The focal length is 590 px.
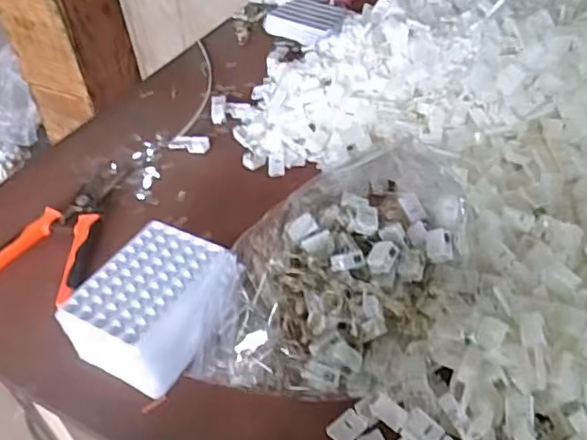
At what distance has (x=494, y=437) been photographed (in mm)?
424

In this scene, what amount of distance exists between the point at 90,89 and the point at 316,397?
1210mm

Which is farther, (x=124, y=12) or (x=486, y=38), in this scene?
(x=124, y=12)

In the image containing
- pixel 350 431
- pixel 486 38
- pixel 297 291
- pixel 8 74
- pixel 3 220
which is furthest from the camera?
pixel 8 74

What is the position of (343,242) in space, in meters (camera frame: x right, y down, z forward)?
(0.044, 0.020, 0.525)

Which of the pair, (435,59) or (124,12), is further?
(124,12)

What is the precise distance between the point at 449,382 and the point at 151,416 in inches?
9.56

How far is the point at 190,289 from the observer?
494mm

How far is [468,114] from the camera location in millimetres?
589

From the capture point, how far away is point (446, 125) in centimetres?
59.7

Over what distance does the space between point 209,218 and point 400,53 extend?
0.29m

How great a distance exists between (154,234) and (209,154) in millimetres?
214

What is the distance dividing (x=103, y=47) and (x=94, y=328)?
1.14 m

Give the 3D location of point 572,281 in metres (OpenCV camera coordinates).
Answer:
(0.216, 0.047, 0.455)

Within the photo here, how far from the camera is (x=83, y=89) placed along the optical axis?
1435 millimetres

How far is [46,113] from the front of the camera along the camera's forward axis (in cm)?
159.0

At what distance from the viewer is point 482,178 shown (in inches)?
21.24

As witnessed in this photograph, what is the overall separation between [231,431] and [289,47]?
65.5 cm

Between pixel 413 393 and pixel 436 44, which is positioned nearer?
pixel 413 393

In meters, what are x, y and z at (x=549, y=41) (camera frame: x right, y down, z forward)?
(0.236, -0.164, 0.542)

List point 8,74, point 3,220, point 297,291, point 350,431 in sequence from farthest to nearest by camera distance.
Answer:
point 8,74, point 3,220, point 297,291, point 350,431

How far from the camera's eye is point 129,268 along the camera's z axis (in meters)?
0.52

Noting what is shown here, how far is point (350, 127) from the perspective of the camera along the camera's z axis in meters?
0.66
